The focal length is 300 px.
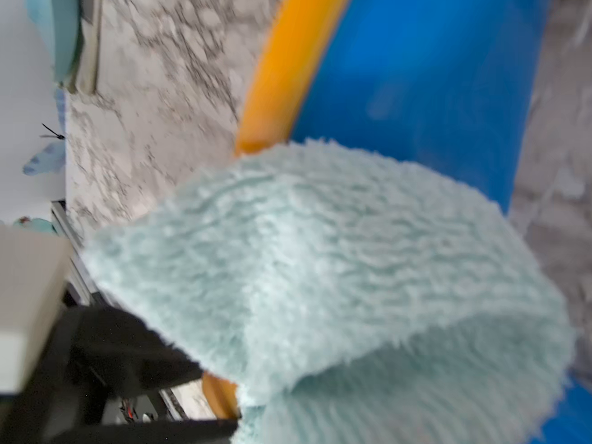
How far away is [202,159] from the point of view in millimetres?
236

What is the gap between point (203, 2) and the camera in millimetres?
207

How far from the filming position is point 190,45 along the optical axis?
226 millimetres

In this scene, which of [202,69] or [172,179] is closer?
[202,69]

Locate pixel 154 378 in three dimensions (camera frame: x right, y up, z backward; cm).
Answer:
(-7.1, -7.3, -16.2)

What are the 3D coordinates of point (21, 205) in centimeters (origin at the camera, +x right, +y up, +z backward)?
(-45.7, 2.7, -53.8)

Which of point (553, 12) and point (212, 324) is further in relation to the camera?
point (553, 12)

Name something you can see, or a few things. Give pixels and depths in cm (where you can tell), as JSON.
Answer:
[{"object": "cloth", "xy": [327, 288], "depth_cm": 5.1}, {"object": "blue boot", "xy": [421, 53]}]

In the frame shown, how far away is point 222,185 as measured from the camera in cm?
5.2

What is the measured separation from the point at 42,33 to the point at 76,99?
98mm

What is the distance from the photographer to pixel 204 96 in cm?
22.2

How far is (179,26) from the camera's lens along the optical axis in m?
0.23

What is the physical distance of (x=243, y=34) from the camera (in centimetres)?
18.6

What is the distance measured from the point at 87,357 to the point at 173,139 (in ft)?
0.56

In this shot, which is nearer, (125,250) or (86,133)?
(125,250)

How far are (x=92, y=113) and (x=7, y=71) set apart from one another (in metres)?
0.16

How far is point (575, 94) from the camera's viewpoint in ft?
0.30

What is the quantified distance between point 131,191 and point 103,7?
0.570 feet
